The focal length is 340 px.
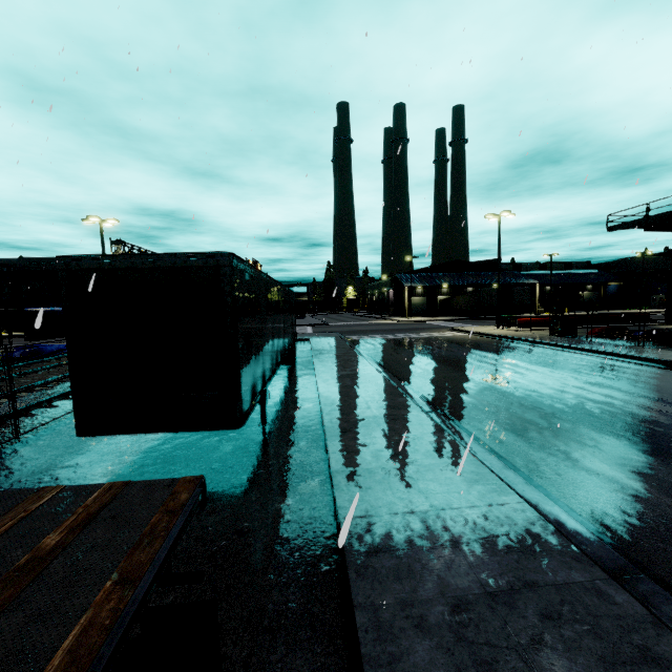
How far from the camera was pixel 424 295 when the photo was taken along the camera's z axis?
209 feet

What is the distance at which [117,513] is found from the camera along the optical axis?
2.60 meters

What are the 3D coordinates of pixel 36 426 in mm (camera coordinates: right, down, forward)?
(-7430, 2251, 8328)

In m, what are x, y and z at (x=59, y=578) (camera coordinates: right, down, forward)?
(-1.64, 1.43, 1.99)

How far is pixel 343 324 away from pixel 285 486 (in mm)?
42577

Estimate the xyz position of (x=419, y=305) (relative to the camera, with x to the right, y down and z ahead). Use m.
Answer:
(15.89, -5.90, 63.97)

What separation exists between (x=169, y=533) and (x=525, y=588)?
10.5ft

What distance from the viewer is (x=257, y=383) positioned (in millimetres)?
7164

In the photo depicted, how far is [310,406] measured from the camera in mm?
10547

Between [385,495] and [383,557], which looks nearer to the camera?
[383,557]

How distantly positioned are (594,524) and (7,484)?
9.73 metres

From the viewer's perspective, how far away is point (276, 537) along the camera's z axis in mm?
4645

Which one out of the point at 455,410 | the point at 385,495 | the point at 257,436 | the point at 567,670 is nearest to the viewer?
the point at 567,670

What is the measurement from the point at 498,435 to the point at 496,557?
4272 mm

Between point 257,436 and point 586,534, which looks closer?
point 586,534

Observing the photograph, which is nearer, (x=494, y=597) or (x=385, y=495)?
(x=494, y=597)

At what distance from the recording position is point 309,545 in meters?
4.46

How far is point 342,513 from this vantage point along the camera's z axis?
4.36 meters

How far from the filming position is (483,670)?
2.47 m

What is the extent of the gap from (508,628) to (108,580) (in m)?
3.04

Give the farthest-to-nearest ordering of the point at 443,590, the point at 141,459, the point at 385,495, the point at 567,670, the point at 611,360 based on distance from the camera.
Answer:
the point at 611,360 → the point at 141,459 → the point at 385,495 → the point at 443,590 → the point at 567,670

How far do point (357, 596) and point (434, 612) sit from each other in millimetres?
683

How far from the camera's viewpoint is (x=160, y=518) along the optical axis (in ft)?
8.23
